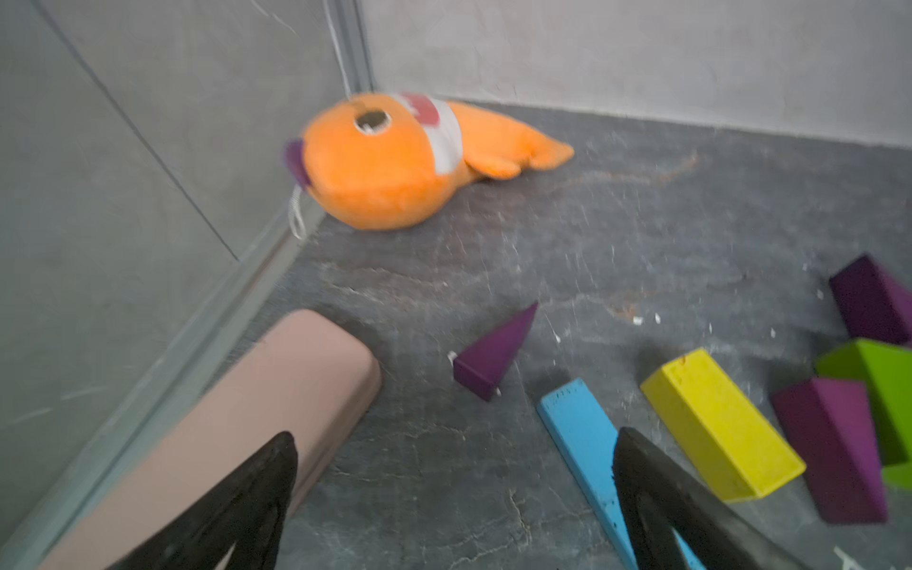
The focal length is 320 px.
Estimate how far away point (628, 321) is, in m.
0.218
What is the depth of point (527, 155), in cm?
27.5
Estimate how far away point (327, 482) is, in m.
0.168
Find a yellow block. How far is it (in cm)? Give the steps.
Pixel: (745, 461)
Opposite edges: (688, 457), (750, 402)
Size in pixels = sqrt((750 - 688)^2 + (457 - 402)^2) = 83 px
Actual size ≈ 4.0 cm
Depth = focal length * actual size / size in pixels = 320 * 4.0 / 83 = 15.4 cm
